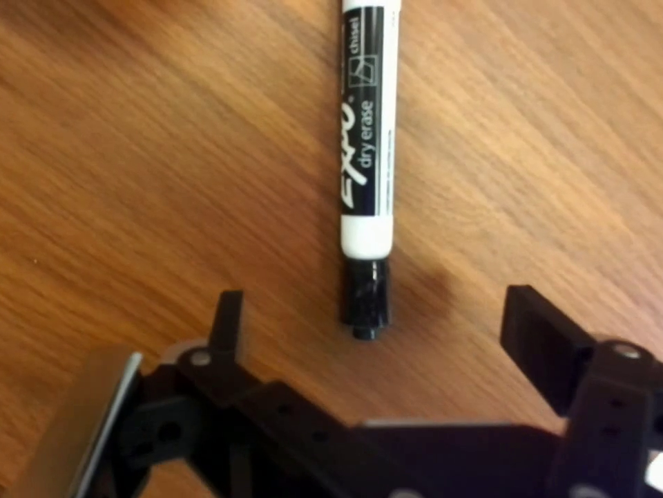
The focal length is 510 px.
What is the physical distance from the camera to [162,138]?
6.79 inches

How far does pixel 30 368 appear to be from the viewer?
177 mm

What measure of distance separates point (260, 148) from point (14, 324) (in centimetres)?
10.9

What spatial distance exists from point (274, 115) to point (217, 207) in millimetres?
38

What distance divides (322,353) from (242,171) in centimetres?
7.4

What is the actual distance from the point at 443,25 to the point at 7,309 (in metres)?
0.184

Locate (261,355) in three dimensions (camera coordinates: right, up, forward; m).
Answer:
(-0.026, -0.040, 0.188)

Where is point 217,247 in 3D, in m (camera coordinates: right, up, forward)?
(-0.041, 0.000, 0.180)

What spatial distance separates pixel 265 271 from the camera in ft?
0.603

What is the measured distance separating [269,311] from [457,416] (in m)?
0.085

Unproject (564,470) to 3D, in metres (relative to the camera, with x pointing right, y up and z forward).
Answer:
(0.033, -0.032, 0.076)

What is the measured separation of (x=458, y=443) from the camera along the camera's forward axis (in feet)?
0.300

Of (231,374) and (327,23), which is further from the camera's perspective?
(327,23)

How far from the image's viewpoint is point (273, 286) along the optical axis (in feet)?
0.607

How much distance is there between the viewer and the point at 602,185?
19.7 centimetres

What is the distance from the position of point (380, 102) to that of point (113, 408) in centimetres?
12.3

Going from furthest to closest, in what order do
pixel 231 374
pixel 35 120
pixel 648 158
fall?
pixel 648 158 → pixel 35 120 → pixel 231 374

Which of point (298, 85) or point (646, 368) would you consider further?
point (298, 85)

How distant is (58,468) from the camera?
0.076 m

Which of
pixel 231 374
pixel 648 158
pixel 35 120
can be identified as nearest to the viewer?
pixel 231 374

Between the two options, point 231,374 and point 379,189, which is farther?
point 379,189

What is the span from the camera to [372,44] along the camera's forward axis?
16.5 cm

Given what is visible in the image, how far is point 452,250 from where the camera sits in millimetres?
192
